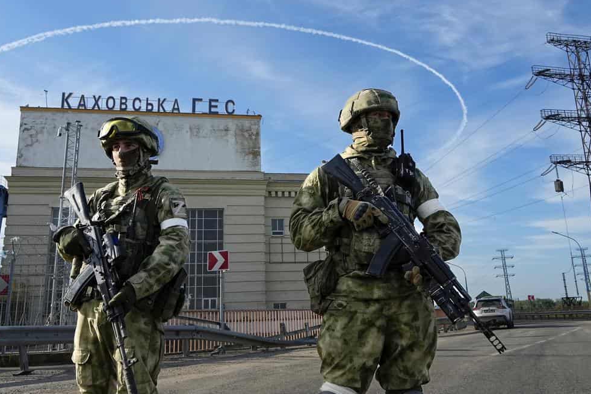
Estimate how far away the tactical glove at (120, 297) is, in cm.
281.2
